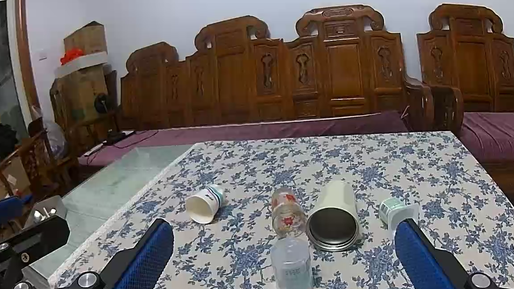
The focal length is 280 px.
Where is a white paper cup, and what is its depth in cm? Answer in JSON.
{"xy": [202, 206], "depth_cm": 56.7}
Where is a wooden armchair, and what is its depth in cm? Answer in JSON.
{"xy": [509, 120], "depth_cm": 109.4}
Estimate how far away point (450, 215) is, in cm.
47.1
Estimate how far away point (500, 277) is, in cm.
29.5
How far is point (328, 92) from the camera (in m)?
1.566
